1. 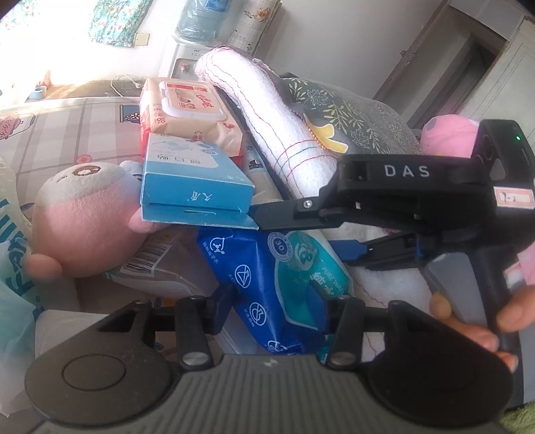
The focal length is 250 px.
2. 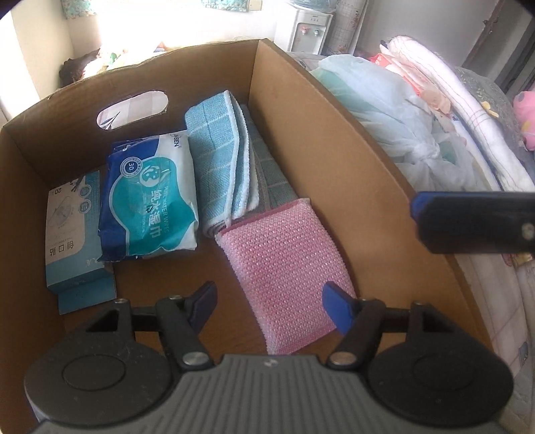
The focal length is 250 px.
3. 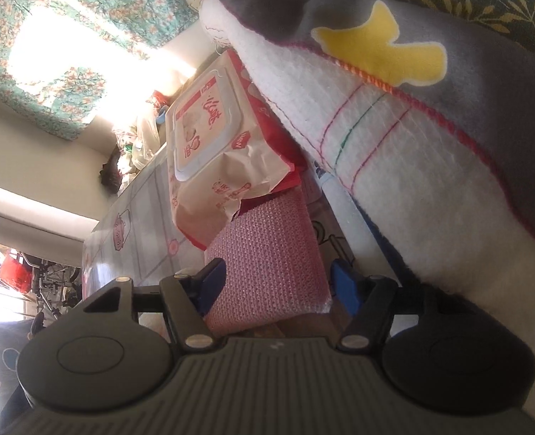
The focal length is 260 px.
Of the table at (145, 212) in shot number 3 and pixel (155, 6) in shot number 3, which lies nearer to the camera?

table at (145, 212) in shot number 3

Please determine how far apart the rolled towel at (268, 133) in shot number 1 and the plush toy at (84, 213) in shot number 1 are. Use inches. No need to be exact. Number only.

8

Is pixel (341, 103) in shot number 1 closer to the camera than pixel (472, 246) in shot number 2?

Nope

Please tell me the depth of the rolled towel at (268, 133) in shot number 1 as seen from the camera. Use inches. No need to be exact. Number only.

11

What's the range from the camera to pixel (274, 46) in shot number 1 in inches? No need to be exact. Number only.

56

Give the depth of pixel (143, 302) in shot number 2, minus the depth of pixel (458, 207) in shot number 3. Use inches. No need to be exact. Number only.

5

